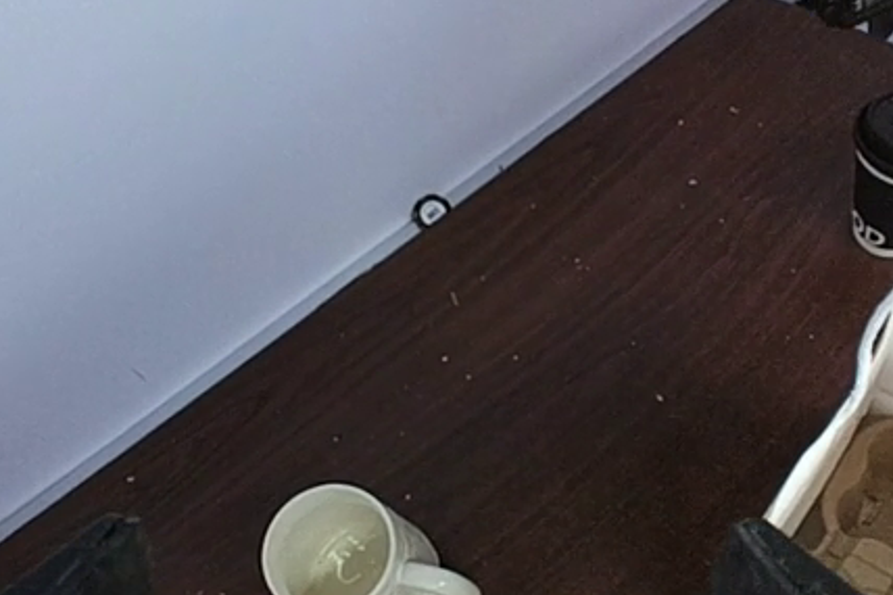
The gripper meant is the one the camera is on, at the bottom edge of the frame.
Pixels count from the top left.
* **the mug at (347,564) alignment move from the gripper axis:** 60 mm to the left, then 330 mm down.
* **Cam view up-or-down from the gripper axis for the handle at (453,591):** Down.
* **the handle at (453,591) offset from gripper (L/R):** 12 mm to the right.
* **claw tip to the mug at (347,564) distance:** 413 mm.
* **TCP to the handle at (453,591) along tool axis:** 181 mm.
